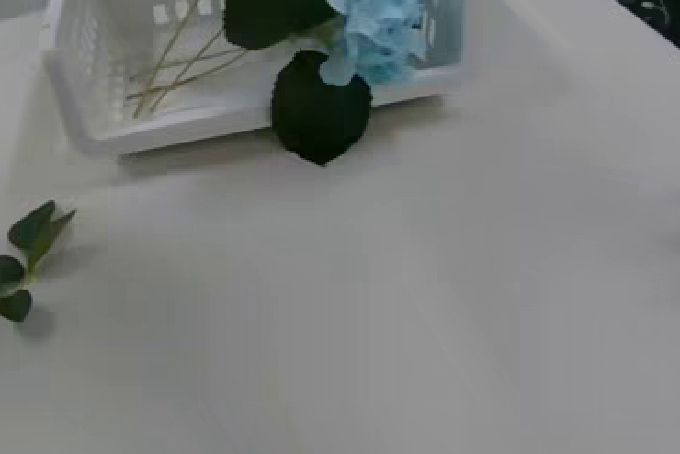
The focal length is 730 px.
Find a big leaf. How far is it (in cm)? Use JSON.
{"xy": [302, 113], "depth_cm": 58.7}
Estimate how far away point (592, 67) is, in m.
0.647
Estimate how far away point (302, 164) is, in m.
0.611
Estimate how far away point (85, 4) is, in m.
0.708
